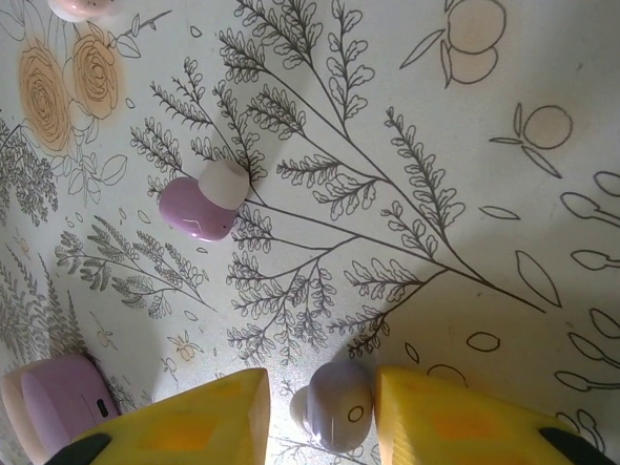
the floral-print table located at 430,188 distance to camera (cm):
8
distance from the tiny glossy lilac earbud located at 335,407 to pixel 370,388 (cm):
1
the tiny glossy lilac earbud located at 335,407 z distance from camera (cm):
9
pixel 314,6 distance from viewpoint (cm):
8
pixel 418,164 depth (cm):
8
